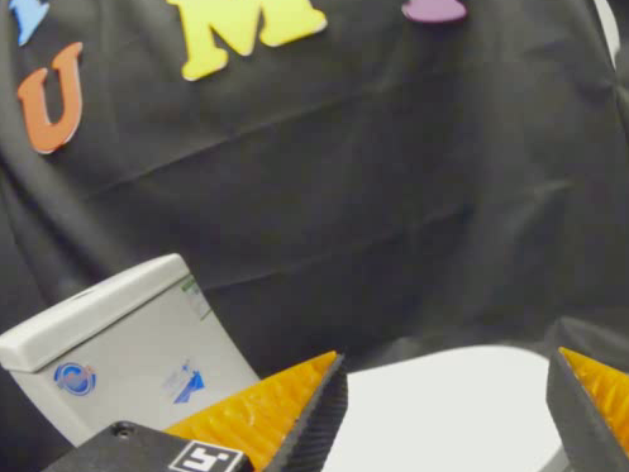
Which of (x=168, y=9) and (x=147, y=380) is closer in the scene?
(x=147, y=380)

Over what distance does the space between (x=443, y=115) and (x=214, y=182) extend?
61.6cm

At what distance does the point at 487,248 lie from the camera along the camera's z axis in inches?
40.12

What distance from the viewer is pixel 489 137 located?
2.999 feet

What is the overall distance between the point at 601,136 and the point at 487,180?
32.1cm

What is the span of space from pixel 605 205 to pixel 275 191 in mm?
835

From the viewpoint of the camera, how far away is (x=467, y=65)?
33.68 inches

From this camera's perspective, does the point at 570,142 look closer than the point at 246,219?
Yes

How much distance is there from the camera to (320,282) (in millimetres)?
1123

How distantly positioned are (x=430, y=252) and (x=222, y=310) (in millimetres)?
645

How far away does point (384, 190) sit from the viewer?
100.9cm

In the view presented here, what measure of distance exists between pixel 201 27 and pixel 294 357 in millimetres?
1096

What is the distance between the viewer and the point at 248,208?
1.061 metres

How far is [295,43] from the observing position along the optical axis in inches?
35.07

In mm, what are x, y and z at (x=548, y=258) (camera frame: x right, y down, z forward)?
(613, 81, 956)

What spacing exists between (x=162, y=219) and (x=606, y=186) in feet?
3.832

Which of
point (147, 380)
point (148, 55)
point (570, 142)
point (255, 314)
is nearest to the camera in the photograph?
point (147, 380)

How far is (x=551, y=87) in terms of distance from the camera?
78.0cm

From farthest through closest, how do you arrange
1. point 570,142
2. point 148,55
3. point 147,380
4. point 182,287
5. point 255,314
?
point 255,314 → point 148,55 → point 570,142 → point 182,287 → point 147,380

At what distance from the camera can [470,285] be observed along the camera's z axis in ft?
3.523

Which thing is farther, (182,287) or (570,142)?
(570,142)

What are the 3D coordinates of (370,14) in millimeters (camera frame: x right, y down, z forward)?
(93, -602, 839)

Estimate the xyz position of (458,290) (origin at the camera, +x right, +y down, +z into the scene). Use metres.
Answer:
(0.397, 0.182, 1.091)
